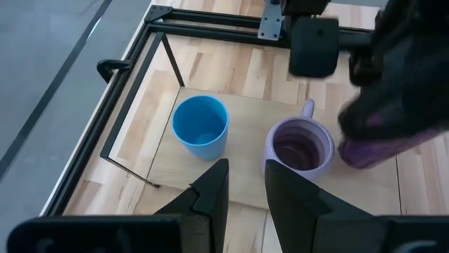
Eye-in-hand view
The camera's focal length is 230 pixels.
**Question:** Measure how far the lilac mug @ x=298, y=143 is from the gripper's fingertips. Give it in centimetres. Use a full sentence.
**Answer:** The lilac mug @ x=298, y=143 sits 25.7 centimeters from the gripper's fingertips.

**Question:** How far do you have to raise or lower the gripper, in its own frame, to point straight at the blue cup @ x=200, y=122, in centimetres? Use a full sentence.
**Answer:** The up/down offset of the blue cup @ x=200, y=122 from the tool axis, in the gripper frame, is 6.5 centimeters down.

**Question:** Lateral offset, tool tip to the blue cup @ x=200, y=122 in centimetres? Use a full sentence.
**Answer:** Laterally, the blue cup @ x=200, y=122 lies away from the gripper tips by 5.5 centimeters left.

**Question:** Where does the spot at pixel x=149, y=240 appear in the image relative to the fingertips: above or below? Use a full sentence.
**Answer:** The spot at pixel x=149, y=240 appears below the fingertips in the image.

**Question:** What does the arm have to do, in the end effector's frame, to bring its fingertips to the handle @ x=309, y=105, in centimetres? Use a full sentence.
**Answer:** The hand-frame displacement from the fingertips to the handle @ x=309, y=105 is 10.9 centimeters right, 2.4 centimeters down and 22.3 centimeters forward.

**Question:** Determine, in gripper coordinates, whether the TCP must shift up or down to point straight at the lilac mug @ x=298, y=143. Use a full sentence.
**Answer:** In the tool frame, pointing straight at the lilac mug @ x=298, y=143 requires the gripper to move down.

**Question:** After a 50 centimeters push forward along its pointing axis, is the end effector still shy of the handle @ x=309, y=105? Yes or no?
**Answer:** no

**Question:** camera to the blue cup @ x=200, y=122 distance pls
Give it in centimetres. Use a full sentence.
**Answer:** The range from the camera to the blue cup @ x=200, y=122 is 38.1 centimeters.

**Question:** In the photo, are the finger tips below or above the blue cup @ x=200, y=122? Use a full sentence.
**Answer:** In the photo, the finger tips are below the blue cup @ x=200, y=122.

